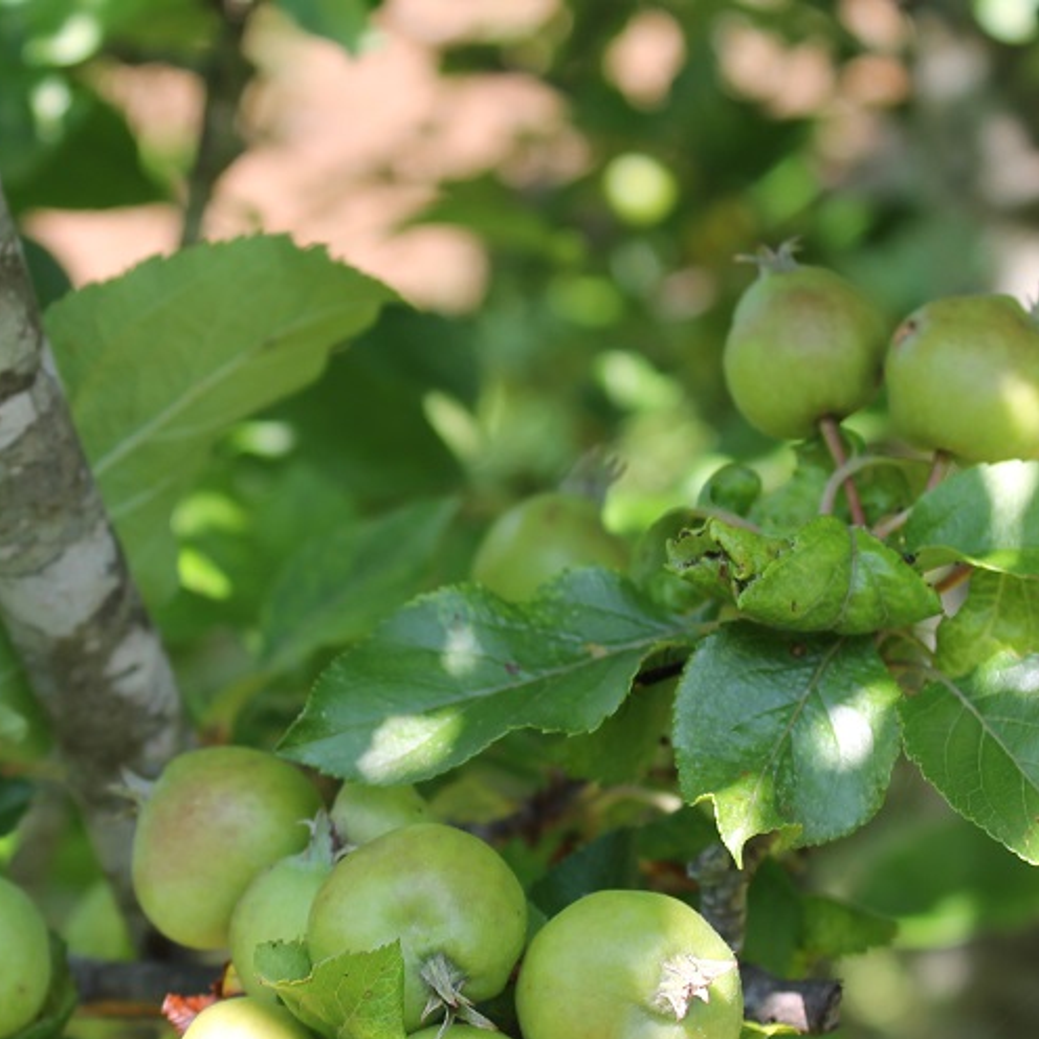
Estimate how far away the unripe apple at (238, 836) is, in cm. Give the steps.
Edges: (288, 762), (159, 933)
Real size: about 3.3 cm
Size in the image = sqrt((288 - 159)^2 + (933 - 762)^2) = 214 px
Focal length: about 5210 px
Distance from the camera = focal length * real size / size in the image = 5210 * 3.3 / 214 = 80.3 cm
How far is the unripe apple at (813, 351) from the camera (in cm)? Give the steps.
Edges: (794, 240), (794, 439)
Real size: about 3.1 cm
Size in the image = 439 - 240 = 199 px
Distance from the camera = focal length * real size / size in the image = 5210 * 3.1 / 199 = 81.2 cm
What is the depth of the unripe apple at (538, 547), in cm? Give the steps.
Edges: (469, 575), (608, 529)
Real size: about 2.4 cm
Size in the image = sqrt((608 - 469)^2 + (575 - 529)^2) = 146 px
Distance from the camera = focal length * real size / size in the image = 5210 * 2.4 / 146 = 85.6 cm
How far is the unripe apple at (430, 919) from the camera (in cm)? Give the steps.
Edges: (336, 862), (510, 977)
Real size: about 3.0 cm
Size in the image = sqrt((510 - 336)^2 + (977 - 862)^2) = 209 px
Distance from the camera = focal length * real size / size in the image = 5210 * 3.0 / 209 = 74.8 cm
